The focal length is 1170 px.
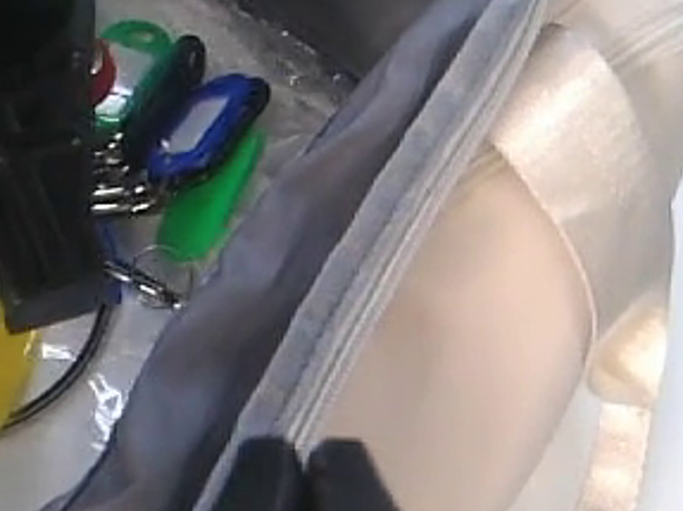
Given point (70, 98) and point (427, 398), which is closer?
point (70, 98)

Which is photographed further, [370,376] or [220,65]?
[220,65]

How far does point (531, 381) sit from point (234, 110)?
0.126m

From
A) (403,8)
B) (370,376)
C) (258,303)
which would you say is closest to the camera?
(258,303)

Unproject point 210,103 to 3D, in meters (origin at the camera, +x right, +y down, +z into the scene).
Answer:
(-0.042, -0.049, 0.370)

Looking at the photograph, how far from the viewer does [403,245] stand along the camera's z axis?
0.268 m

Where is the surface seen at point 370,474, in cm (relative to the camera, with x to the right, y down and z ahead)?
(0.3, 2.0, 10.7)

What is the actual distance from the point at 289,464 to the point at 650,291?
24.6 cm

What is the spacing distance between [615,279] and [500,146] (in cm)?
5.2

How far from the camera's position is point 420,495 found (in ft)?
1.041

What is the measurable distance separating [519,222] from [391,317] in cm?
4.2

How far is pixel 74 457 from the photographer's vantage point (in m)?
0.318

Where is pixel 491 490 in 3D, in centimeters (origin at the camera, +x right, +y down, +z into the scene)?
(4.1, 6.5, 32.8)

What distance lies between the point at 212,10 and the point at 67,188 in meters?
0.136

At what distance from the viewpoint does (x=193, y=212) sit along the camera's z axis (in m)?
0.361

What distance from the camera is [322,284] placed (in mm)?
258

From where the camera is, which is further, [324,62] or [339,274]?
[324,62]

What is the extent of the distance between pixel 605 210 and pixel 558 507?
11.4 cm

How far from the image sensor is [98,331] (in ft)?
1.099

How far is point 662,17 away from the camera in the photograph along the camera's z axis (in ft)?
1.047

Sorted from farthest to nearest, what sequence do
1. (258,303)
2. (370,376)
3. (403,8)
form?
1. (403,8)
2. (370,376)
3. (258,303)

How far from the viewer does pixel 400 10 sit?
1.153ft

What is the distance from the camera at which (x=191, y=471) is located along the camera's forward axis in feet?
0.744
